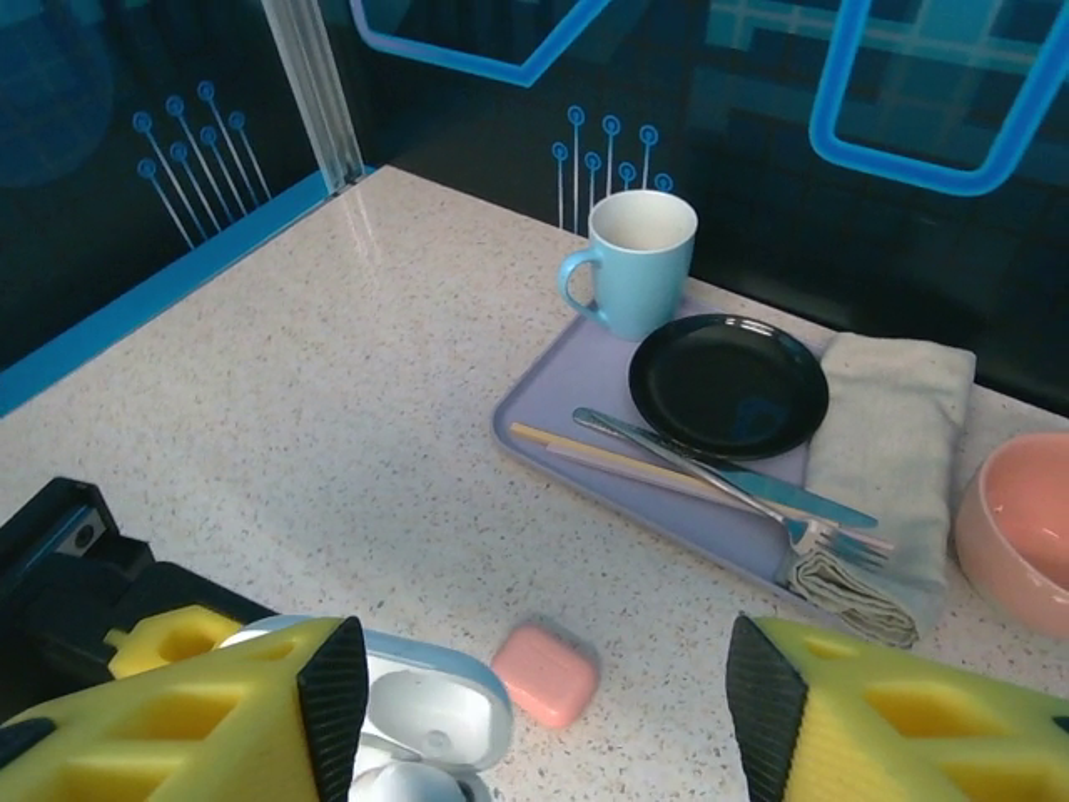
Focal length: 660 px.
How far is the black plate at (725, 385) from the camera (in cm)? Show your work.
True size: about 14.9 cm
Edge pixels: (630, 386), (827, 386)
Size in the image = 827 - 630 = 197 px
Distance from the camera = focal length * true size / size in the image = 660 * 14.9 / 197 = 49.9 cm
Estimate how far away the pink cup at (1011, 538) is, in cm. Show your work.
True size: about 10.1 cm
Edge pixels: (1011, 440), (1011, 614)
Size in the image = 614 - 440 = 174 px
Distance from the camera = focal length * true size / size in the image = 660 * 10.1 / 174 = 38.3 cm
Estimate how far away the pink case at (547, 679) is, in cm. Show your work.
True size: about 5.8 cm
Edge pixels: (502, 648), (586, 706)
Size in the image = sqrt((586 - 502)^2 + (706 - 648)^2) = 102 px
Distance from the camera = focal length * true size / size in the image = 660 * 5.8 / 102 = 37.5 cm
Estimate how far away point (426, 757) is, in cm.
12.7
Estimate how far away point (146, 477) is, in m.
0.507
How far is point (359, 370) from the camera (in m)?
0.569
